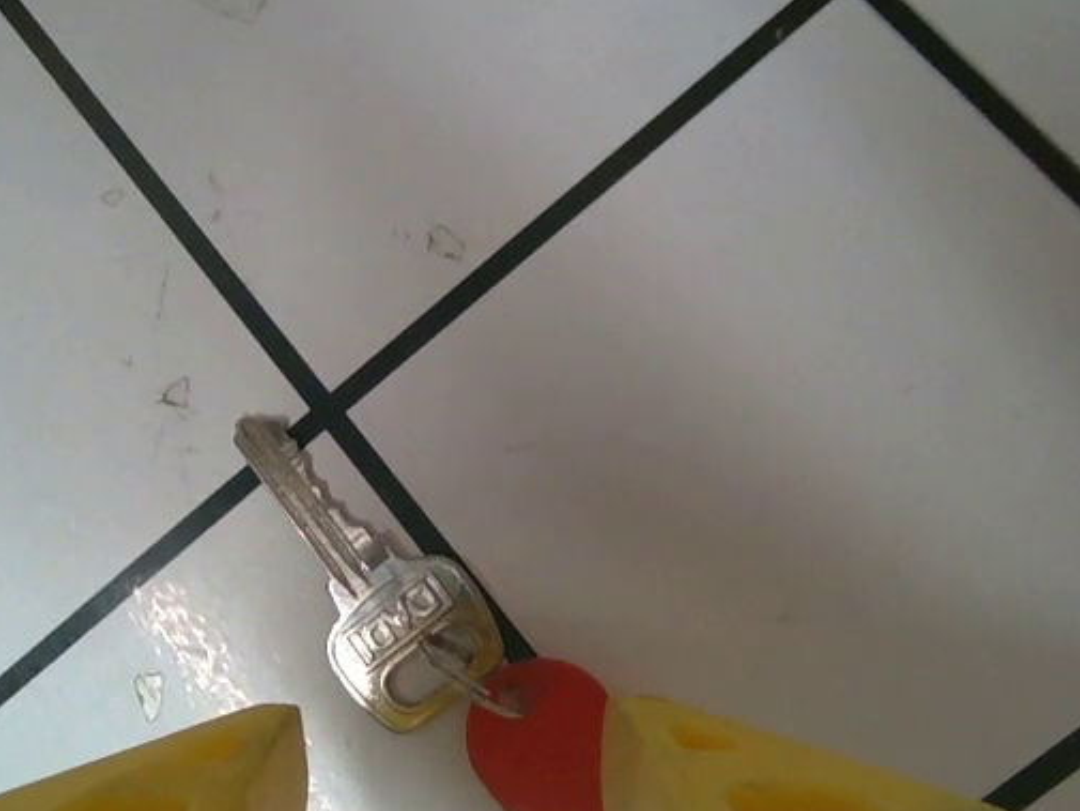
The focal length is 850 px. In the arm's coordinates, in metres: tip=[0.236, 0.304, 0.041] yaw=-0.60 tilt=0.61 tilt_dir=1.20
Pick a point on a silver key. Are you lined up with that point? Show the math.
Silver key: at (371, 606)
Going straight down, the gripper lands at: (482, 696)
Offset right in the image: about -0.016 m
Offset up in the image: about 0.013 m
Image right, in the arm's axes = (cos(yaw), sin(yaw)) = (cos(-0.60), sin(-0.60)) = (0.825, -0.565)
Image up, in the arm's axes = (-sin(yaw), cos(yaw)) = (0.565, 0.825)
Move = offset right * image right + offset up * image up = -0.016 * (0.825, -0.565) + 0.013 * (0.565, 0.825) = (-0.006, 0.020) m
New position = tip + move = (0.236, 0.304) + (-0.006, 0.020) = (0.230, 0.324) m
Length of the move = sqrt((-0.006)^2 + 0.020^2) = 0.021 m
Lined up (within 0.02 m)? 0.021 >= 0.02, so no
